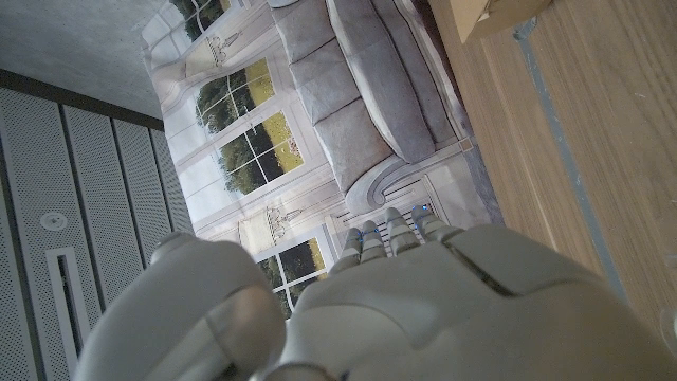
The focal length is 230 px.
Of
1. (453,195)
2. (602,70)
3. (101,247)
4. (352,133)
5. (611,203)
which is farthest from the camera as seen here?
(101,247)

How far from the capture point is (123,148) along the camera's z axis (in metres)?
1.281

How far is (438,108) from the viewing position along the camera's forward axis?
0.574 meters

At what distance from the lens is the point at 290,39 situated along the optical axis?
0.693 m

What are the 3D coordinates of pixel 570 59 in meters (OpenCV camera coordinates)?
(0.240, -0.136, 0.243)

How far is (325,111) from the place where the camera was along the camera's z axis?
0.628m

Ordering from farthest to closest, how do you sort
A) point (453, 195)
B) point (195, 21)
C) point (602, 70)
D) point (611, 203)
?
1. point (195, 21)
2. point (453, 195)
3. point (611, 203)
4. point (602, 70)

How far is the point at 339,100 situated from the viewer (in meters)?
0.617

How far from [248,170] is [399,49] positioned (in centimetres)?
51.1

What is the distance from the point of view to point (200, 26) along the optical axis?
77.8cm

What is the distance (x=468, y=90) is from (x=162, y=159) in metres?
1.693

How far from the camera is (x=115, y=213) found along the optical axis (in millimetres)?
1162

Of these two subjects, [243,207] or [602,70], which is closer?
[602,70]

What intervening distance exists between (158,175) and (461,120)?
1.636 m

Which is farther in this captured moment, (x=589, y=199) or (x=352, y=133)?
(x=352, y=133)

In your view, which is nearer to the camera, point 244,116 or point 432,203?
point 432,203

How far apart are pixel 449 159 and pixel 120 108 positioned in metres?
1.716

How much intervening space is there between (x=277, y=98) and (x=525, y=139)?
1.875 ft

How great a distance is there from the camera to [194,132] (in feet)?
2.424

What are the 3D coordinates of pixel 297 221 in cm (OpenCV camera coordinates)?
(-11.9, 5.1, 66.4)

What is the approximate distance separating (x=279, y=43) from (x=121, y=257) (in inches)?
46.63

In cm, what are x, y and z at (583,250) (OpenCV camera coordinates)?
(32.1, 5.8, 30.9)

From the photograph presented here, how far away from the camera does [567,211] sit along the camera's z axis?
12.53 inches
